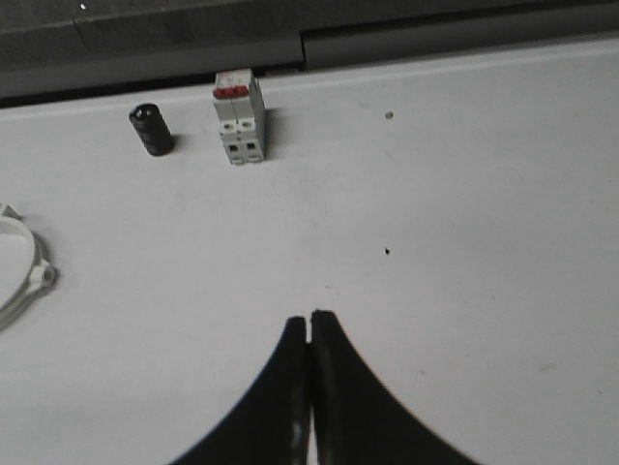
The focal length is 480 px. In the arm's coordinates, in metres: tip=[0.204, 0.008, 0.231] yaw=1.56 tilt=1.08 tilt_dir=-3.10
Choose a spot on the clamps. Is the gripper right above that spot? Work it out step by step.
Clamps: pixel (29, 267)
Going straight down, the gripper lands: below the image
Error right in the image ~ -0.264 m
Error up in the image ~ 0.188 m
Image right, in the arm's axes = (cos(yaw), sin(yaw)) = (cos(1.56), sin(1.56)) = (0.011, 1.000)
Image up, in the arm's axes = (-sin(yaw), cos(yaw)) = (-1.000, 0.011)
Move = error right * image right + error up * image up = -0.264 * (0.011, 1.000) + 0.188 * (-1.000, 0.011) = (-0.191, -0.262) m
New position = tip + move = (0.204, 0.008) + (-0.191, -0.262) = (0.013, -0.254) m
Distance to move = sqrt((-0.191)**2 + (-0.262)**2) = 0.324 m
Lined up (within 0.02 m)? 0.324 >= 0.02, so no
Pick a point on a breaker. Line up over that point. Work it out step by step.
Breaker: pixel (238, 117)
Going straight down, the gripper lands: below the image
Error right in the image ~ -0.086 m
Error up in the image ~ 0.321 m
Image right, in the arm's axes = (cos(yaw), sin(yaw)) = (cos(1.56), sin(1.56)) = (0.011, 1.000)
Image up, in the arm's axes = (-sin(yaw), cos(yaw)) = (-1.000, 0.011)
Move = error right * image right + error up * image up = -0.086 * (0.011, 1.000) + 0.321 * (-1.000, 0.011) = (-0.322, -0.082) m
New position = tip + move = (0.204, 0.008) + (-0.322, -0.082) = (-0.118, -0.074) m
Distance to move = sqrt((-0.322)**2 + (-0.082)**2) = 0.332 m
Lined up to begin with (within 0.02 m)? 0.332 >= 0.02, so no
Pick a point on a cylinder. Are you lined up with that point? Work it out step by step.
Cylinder: pixel (153, 129)
Going straight down, the gripper lands: below the image
Error right in the image ~ -0.177 m
Error up in the image ~ 0.332 m
Image right, in the arm's axes = (cos(yaw), sin(yaw)) = (cos(1.56), sin(1.56)) = (0.011, 1.000)
Image up, in the arm's axes = (-sin(yaw), cos(yaw)) = (-1.000, 0.011)
Move = error right * image right + error up * image up = -0.177 * (0.011, 1.000) + 0.332 * (-1.000, 0.011) = (-0.334, -0.173) m
New position = tip + move = (0.204, 0.008) + (-0.334, -0.173) = (-0.130, -0.165) m
Distance to move = sqrt((-0.334)**2 + (-0.173)**2) = 0.376 m
Lined up (within 0.02 m)? 0.376 >= 0.02, so no
